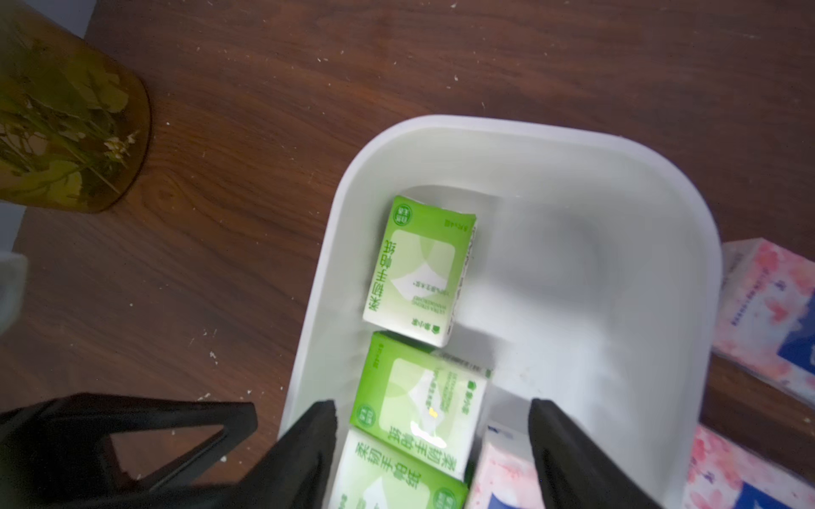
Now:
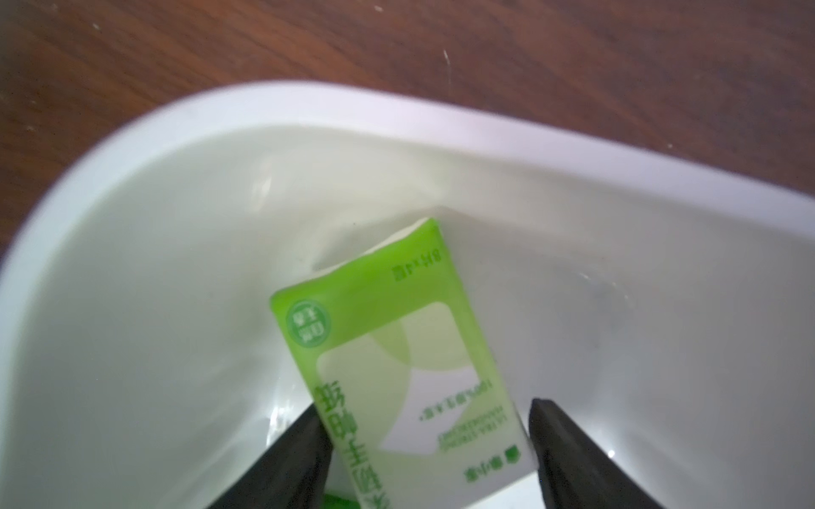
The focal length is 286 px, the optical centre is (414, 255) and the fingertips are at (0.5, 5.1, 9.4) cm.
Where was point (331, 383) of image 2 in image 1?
[393, 243]
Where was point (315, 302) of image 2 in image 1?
[410, 209]
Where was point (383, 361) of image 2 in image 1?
[417, 250]
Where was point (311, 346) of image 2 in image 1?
[397, 224]
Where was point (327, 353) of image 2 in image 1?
[400, 230]
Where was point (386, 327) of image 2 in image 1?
[427, 239]
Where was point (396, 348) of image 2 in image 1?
[425, 249]
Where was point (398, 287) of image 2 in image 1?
[443, 228]
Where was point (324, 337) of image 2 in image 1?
[404, 224]
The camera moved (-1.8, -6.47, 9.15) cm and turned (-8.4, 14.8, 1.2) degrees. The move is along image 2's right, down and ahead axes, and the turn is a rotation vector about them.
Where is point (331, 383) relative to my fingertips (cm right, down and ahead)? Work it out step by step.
Match in image 1: (393, 243)
Lens distortion: small
Without the rotation = (393, 243) rotated by (8.4, -14.8, -1.2) degrees = (314, 200)
Parallax in y = 200 - 383 = -183 px
Pixels from centre = 200 - 255 = -55 px
Depth = (focal length * move down - pixels from centre * move ahead) / parallax = (286 * (-6.47) - (-55) * 9.15) / (-183) = (-1850.42 - (-503.25)) / (-183) = -1347.17 / (-183) = 7.4 cm
Right of the camera ~ -2.1 cm
Down from the camera ~ 3.1 cm
Offset = (right, down, depth) - fingertips = (-2.1, 3.1, 7.4) - (0.5, 5.1, 9.4) = (-2.6, -2.0, -2.0) cm
Would the fingertips close on that exact spot? no
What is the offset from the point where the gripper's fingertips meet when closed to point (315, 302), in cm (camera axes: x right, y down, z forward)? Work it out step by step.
Match in image 1: (410, 209)
Lens distortion: small
Without the rotation = (410, 209) rotated by (8.4, -14.8, -1.2) degrees = (331, 163)
Parallax in y = 163 - 302 = -139 px
Pixels from centre = 163 - 255 = -92 px
Depth = (focal length * move down - pixels from centre * move ahead) / parallax = (286 * (-6.47) - (-92) * 9.15) / (-139) = (-1850.42 - (-841.8)) / (-139) = -1008.62 / (-139) = 7.3 cm
Right of the camera = (x - centre x) * depth / focal length = (315 - 414) * 7.3 / 286 = -2.5 cm
Down from the camera = (y - centre y) * depth / focal length = (302 - 255) * 7.3 / 286 = 1.2 cm
Offset = (right, down, depth) - fingertips = (-2.5, 1.2, 7.3) - (0.5, 5.1, 9.4) = (-3.0, -3.9, -2.1) cm
Would the fingertips close on that exact spot? no
